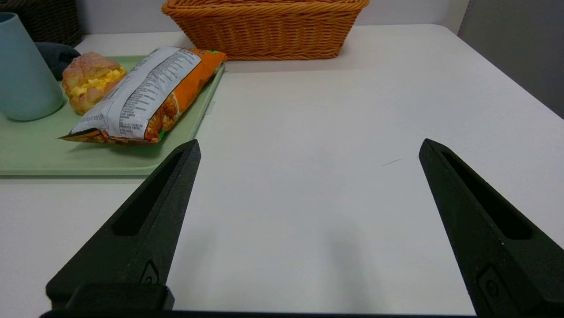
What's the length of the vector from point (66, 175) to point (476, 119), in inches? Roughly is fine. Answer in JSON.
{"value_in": 17}
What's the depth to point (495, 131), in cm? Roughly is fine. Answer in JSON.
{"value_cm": 30}
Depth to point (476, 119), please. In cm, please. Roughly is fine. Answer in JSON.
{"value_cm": 32}
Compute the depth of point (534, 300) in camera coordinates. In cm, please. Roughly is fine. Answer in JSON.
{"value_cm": 6}
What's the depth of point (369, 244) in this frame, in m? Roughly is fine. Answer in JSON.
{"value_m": 0.21}
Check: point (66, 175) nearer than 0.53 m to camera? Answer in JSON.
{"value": true}
